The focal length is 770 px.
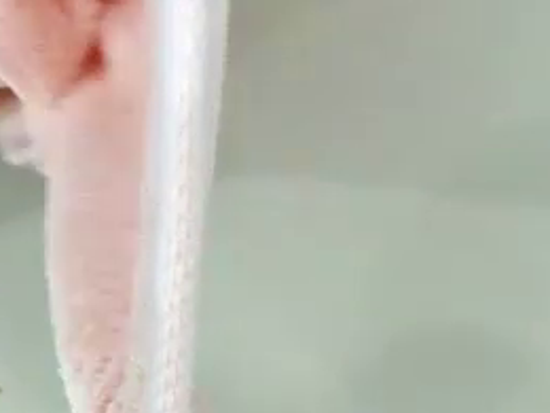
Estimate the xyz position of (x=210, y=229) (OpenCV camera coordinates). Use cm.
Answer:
(-4.5, 1.6, 53.4)

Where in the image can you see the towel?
(147, 168)

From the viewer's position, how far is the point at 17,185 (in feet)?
1.793

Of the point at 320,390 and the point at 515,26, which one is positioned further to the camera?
the point at 320,390

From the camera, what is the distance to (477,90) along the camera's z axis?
48.7cm

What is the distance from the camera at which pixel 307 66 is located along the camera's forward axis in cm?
50.0

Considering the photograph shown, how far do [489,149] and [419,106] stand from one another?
54 millimetres

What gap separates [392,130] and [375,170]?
1.14 inches

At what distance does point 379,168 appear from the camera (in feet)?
1.666

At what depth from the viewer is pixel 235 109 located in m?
0.512

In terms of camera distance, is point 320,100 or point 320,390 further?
point 320,390

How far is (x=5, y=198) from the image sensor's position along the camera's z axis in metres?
0.551

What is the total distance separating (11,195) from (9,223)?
0.86 inches

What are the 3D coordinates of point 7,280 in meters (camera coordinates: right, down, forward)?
(-0.205, 0.056, 0.564)

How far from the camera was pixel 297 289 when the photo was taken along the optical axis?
0.534 metres

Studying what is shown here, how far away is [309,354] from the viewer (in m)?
0.542

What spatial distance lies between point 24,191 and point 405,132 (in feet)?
0.908
